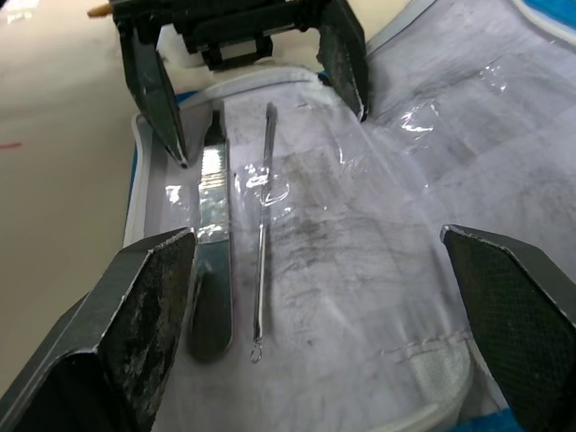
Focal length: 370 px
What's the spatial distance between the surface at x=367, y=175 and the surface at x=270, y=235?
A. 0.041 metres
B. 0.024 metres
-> A
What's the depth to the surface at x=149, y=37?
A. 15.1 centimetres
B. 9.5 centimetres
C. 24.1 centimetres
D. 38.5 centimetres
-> A
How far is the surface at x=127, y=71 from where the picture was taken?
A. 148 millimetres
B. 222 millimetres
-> A
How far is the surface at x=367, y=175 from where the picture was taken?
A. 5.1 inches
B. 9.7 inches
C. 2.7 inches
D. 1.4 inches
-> A
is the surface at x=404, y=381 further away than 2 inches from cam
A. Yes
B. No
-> A
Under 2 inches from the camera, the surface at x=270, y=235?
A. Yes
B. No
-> B
